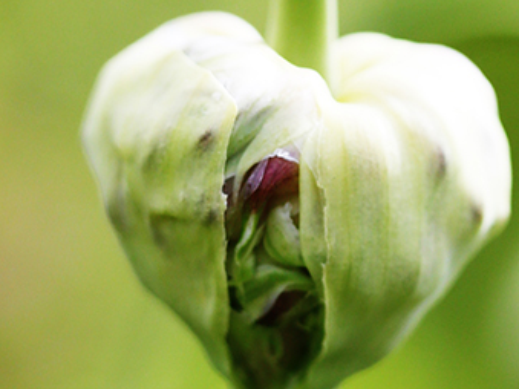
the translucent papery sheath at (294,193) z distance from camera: 189 mm
